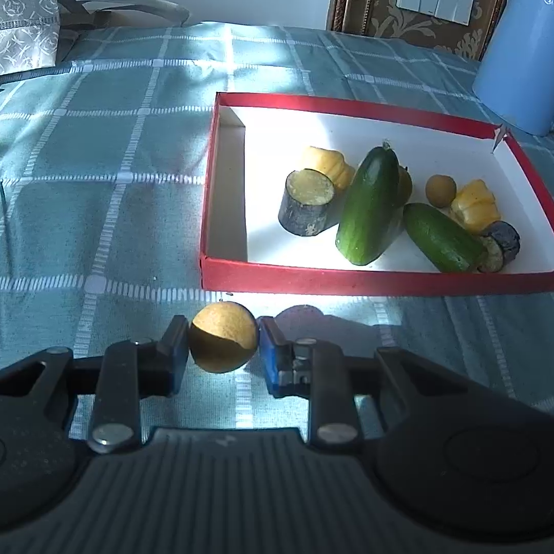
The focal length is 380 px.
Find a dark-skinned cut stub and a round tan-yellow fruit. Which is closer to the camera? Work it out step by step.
Dark-skinned cut stub: pixel (307, 203), depth ~ 23.5 cm
Round tan-yellow fruit: pixel (223, 337), depth ~ 14.1 cm
Compare the depths: 14.1 < 23.5
Closer: round tan-yellow fruit
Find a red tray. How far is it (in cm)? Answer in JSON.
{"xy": [387, 278], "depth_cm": 21.0}
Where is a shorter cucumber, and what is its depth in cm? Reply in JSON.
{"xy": [441, 239], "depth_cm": 23.1}
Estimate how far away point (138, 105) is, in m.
0.37
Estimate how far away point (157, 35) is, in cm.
50.3
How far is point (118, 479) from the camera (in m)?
0.05
